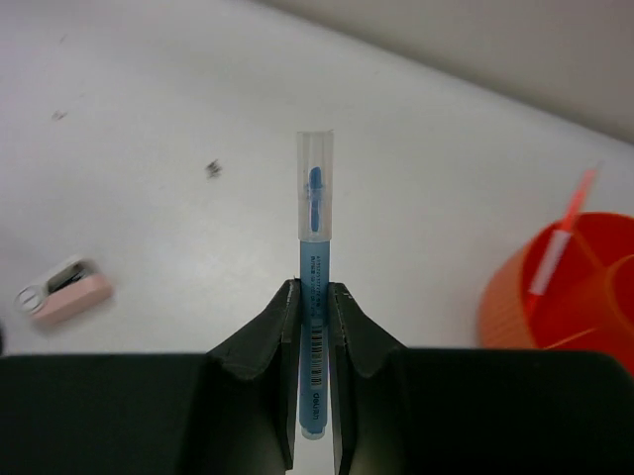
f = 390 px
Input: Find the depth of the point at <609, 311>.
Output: 9.3 inches
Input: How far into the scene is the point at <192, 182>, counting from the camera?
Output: 15.7 inches
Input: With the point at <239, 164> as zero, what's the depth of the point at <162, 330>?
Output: -3.1 inches
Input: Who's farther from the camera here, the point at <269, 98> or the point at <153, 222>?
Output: the point at <269, 98>
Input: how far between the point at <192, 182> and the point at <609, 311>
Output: 14.2 inches
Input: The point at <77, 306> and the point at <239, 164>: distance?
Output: 7.8 inches
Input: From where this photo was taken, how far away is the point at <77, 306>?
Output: 12.9 inches
